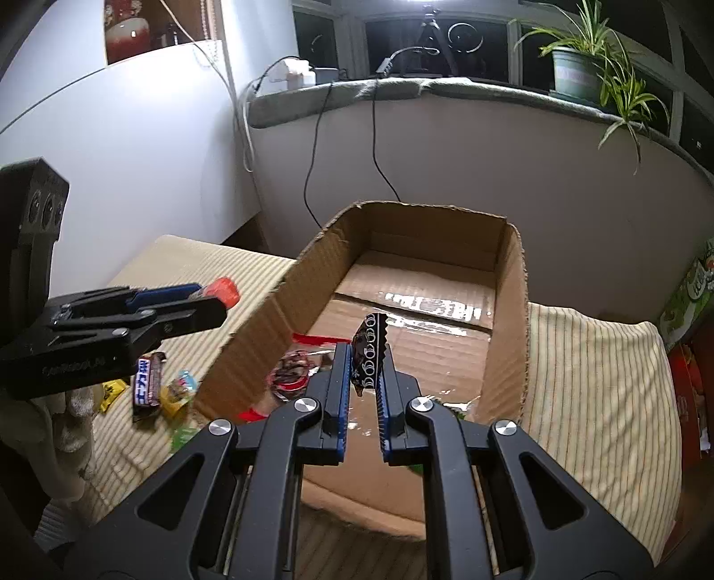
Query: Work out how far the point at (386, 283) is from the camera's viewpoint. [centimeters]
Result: Its depth is about 27.2 cm.
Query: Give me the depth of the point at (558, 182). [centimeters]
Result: Looks like 38.0 cm.
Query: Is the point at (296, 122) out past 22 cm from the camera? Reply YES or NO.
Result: YES
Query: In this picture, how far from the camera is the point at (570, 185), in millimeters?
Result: The point at (570, 185) sits about 370 mm away.
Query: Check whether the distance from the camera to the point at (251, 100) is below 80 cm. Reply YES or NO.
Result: YES
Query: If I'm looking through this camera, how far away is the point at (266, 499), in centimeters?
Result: The depth is 4.0 cm.
